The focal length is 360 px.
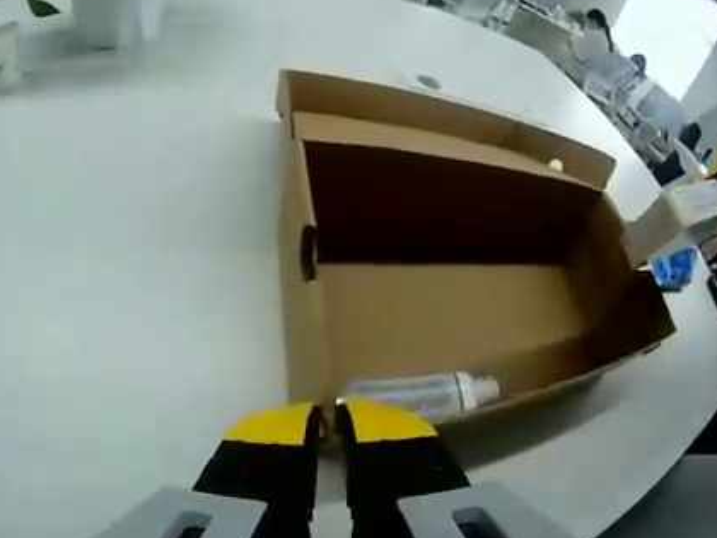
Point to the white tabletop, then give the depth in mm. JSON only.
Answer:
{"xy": [65, 229], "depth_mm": 206}

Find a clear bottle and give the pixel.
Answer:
(422, 393)

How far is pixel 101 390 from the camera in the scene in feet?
0.539

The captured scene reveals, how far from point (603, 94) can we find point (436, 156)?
3.444 meters

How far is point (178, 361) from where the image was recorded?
192 millimetres

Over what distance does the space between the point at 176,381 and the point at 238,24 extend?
1.784 ft

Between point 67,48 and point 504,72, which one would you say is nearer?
point 67,48

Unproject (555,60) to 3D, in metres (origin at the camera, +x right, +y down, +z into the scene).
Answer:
(1.897, -1.885, 2.583)

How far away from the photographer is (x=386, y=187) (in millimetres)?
232

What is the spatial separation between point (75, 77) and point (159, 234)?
30.5 centimetres

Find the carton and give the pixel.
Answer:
(692, 207)

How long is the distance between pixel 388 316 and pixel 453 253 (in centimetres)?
9.1

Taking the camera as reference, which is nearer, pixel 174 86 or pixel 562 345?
pixel 562 345

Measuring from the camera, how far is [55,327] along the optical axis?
17.0 centimetres

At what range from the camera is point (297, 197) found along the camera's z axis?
171mm

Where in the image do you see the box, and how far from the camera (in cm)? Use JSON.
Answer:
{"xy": [456, 262], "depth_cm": 29.5}

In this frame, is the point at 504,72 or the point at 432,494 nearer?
the point at 432,494

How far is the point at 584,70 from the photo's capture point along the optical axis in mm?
2280

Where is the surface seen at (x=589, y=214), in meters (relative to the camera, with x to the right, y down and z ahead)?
(0.229, -0.049, 0.298)

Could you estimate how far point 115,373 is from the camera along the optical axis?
0.567 ft

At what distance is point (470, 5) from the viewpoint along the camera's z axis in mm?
1937
